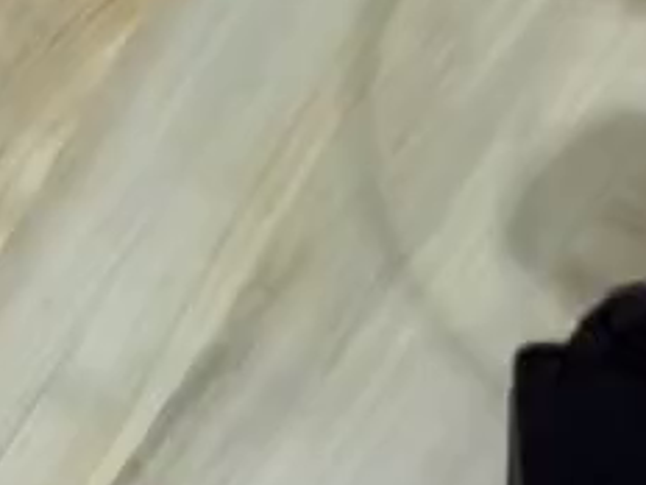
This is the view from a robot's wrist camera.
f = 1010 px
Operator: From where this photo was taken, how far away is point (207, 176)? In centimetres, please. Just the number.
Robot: 40.3
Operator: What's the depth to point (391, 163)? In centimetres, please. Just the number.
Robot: 37.6
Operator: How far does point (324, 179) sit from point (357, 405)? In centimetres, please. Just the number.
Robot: 8.9
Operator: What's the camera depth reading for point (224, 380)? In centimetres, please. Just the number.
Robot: 41.6
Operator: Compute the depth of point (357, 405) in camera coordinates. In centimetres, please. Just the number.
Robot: 39.8
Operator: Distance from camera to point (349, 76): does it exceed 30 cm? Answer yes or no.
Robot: Yes.
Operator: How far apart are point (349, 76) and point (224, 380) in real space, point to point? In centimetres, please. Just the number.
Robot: 13.1
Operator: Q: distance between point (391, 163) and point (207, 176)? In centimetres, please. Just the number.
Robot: 7.4
